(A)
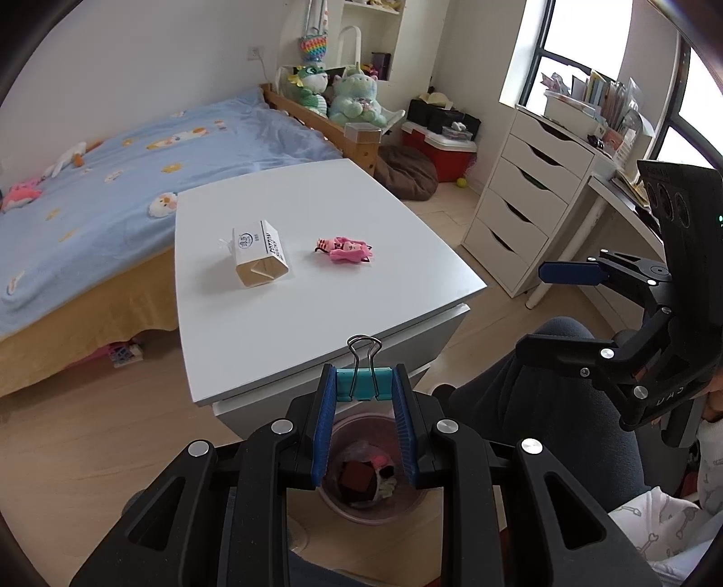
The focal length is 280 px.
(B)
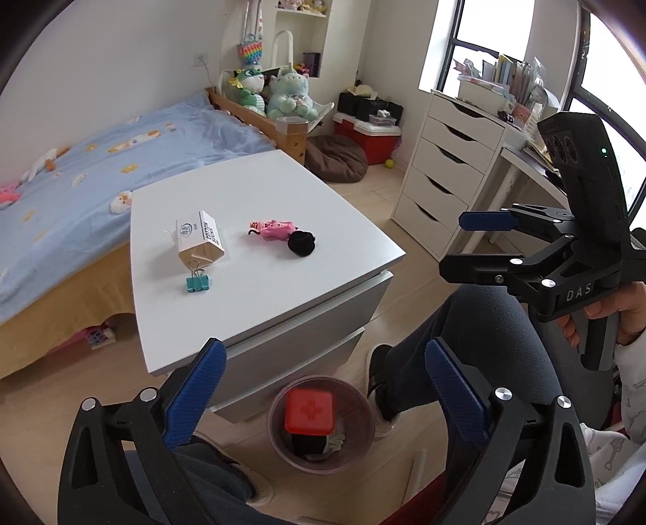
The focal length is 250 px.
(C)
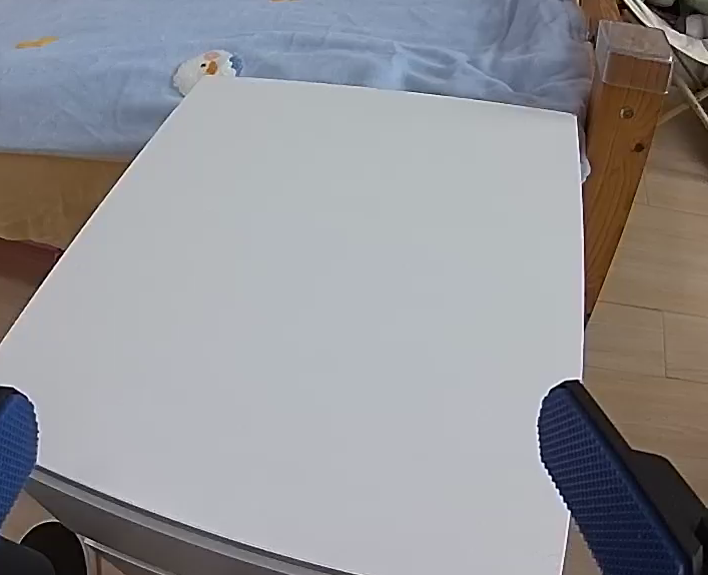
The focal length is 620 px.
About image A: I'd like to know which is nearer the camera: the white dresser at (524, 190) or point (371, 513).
point (371, 513)
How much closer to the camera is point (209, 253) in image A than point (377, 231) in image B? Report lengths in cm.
6.0cm
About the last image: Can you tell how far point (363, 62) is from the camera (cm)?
60.5cm
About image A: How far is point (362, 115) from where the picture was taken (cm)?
103.2cm
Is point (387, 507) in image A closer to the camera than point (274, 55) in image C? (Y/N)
Y
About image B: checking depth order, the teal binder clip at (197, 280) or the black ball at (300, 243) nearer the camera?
the teal binder clip
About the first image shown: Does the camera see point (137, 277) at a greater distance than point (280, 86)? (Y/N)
N
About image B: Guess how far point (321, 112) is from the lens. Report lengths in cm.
112.4cm
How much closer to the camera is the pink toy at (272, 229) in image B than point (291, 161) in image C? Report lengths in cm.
15.2cm
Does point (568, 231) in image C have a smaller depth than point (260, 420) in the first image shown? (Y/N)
N
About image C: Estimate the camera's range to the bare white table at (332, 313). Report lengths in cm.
36.1cm
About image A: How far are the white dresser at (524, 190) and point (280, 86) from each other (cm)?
115.4cm
